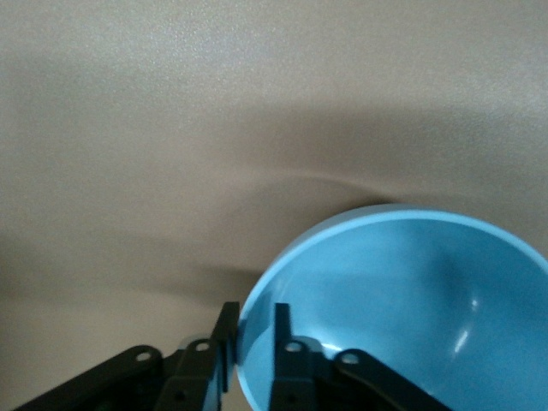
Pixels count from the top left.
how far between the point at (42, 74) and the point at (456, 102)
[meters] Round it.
0.20
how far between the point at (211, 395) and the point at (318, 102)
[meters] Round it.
0.13
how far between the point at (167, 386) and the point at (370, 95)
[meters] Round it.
0.14
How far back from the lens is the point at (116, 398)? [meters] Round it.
0.10
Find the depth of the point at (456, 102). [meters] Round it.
0.15
